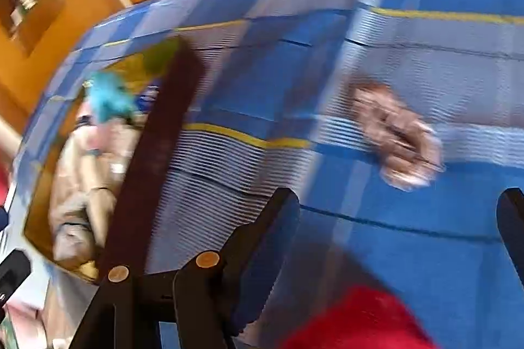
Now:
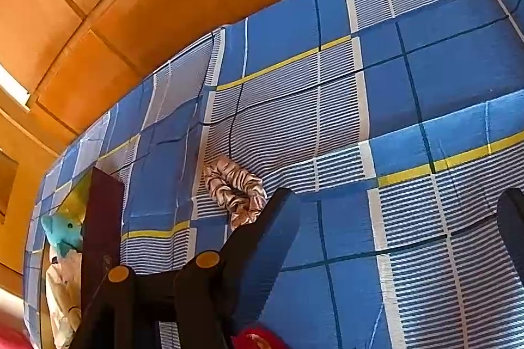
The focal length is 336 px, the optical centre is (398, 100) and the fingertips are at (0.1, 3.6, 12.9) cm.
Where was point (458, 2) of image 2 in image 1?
out of view
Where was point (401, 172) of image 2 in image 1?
out of view
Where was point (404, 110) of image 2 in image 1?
out of view
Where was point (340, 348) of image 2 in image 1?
[477, 334]
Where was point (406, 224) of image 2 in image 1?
out of view
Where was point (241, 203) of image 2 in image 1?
[404, 147]
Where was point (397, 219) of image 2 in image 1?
out of view
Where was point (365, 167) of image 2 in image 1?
out of view
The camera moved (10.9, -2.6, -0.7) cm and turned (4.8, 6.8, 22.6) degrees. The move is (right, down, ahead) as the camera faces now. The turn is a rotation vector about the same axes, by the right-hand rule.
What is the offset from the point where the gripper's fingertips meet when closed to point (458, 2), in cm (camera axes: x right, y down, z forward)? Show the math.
In image 1: out of view, so can't triangulate
Depth by eye ≈ 28.9 cm
Right of the camera ≈ 5.4 cm
Down from the camera ≈ -8.8 cm
Offset = (right, down, depth) - fingertips = (5.4, -8.8, 28.9) - (0.1, 3.6, 12.9) = (5.3, -12.4, 16.0) cm
Is that point where the fingertips would close? no
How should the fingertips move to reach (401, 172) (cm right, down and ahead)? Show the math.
In image 1: out of view, so can't triangulate
Depth by eye ≈ 21.3 cm
Right of the camera = (x - centre x) * depth / focal length = (401 - 398) * 21.3 / 336 = 0.2 cm
Down from the camera = (y - centre y) * depth / focal length = (172 - 100) * 21.3 / 336 = 4.6 cm
Offset = (right, down, depth) - fingertips = (0.2, 4.6, 21.3) - (0.1, 3.6, 12.9) = (0.1, 1.0, 8.4) cm
Is that point where the fingertips would close? no
